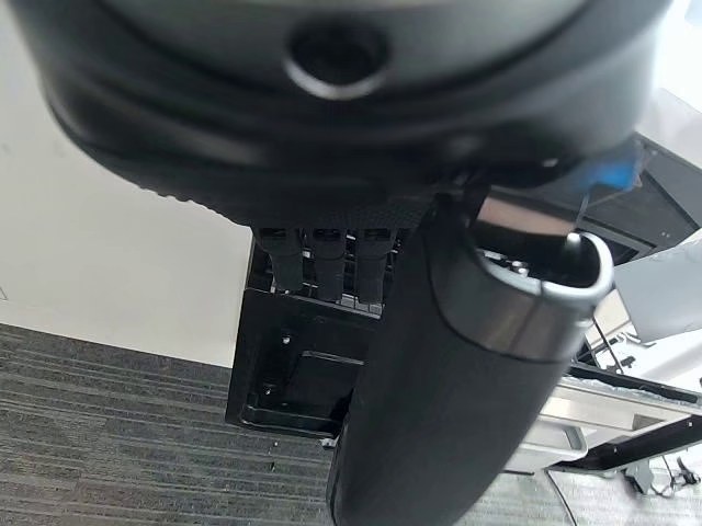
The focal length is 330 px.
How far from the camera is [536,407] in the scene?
71 millimetres

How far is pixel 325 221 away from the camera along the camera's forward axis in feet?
0.288

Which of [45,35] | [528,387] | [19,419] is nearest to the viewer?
[45,35]

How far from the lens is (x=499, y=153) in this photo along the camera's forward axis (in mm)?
61

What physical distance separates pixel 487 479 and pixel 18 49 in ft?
1.870

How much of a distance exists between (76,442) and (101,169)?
0.480 meters

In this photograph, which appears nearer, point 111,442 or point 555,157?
point 555,157

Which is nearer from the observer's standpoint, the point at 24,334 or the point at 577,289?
the point at 577,289

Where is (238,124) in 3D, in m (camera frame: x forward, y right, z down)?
(0.057, -0.022, -0.026)

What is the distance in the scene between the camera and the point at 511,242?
0.066 meters

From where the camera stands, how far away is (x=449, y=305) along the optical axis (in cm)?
6.9

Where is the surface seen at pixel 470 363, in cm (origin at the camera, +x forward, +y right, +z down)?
(7.0, 2.2, 1.8)

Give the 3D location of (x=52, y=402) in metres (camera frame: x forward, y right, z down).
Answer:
(0.607, -0.576, 0.233)

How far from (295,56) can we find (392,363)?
0.065 metres

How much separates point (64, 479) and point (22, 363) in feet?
0.797

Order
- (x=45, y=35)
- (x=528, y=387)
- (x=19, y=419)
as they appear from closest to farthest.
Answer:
(x=45, y=35) < (x=528, y=387) < (x=19, y=419)

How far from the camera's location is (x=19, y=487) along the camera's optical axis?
0.518 m

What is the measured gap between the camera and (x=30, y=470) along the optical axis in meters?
0.537

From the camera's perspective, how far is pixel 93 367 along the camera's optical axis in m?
0.667

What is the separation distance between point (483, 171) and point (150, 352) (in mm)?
851

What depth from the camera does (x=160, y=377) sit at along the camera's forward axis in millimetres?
699

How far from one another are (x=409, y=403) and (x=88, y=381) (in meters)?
0.815

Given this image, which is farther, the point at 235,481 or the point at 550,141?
the point at 235,481
